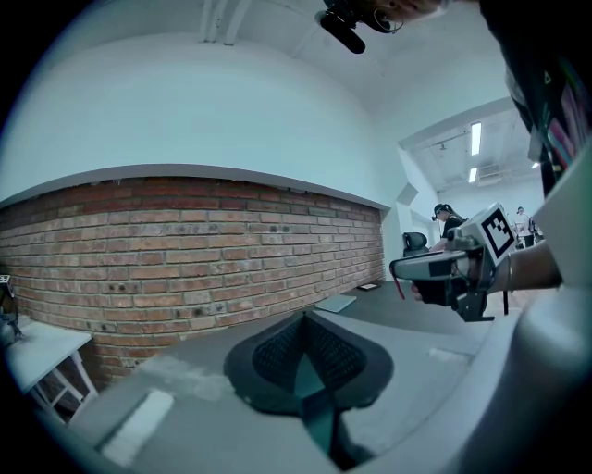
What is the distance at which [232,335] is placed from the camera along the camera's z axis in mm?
480

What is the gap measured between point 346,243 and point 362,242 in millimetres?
206

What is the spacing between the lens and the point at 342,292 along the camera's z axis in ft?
3.007

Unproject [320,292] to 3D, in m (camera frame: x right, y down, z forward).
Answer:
(0.135, 0.326, 0.815)

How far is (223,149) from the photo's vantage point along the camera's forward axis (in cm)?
47.5

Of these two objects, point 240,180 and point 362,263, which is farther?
point 362,263

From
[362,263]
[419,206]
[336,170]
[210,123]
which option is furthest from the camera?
[419,206]

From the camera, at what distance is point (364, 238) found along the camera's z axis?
43.96 inches

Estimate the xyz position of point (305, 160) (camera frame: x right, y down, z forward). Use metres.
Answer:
(0.039, -0.416, 0.685)

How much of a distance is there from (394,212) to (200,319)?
5.358ft

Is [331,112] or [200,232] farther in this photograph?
[331,112]

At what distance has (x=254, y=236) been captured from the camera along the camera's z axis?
2.133 ft

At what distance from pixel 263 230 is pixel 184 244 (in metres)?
0.359

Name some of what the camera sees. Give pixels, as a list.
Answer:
- knife (400,290)

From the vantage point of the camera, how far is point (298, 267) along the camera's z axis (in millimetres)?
754

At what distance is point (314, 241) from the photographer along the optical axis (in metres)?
0.834

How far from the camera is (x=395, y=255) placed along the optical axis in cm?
117.5

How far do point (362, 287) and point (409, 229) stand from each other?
0.932 meters
